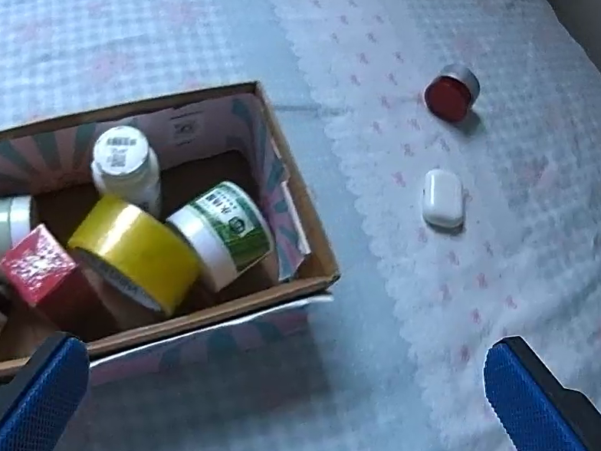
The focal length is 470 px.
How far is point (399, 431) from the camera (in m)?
0.347
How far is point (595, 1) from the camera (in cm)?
70.6
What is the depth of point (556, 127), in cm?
52.3
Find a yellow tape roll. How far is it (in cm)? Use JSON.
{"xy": [133, 248], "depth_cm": 28.8}
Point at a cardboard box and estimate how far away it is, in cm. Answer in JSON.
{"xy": [213, 134], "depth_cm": 38.5}
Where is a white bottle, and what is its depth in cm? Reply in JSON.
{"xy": [124, 162], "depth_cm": 29.5}
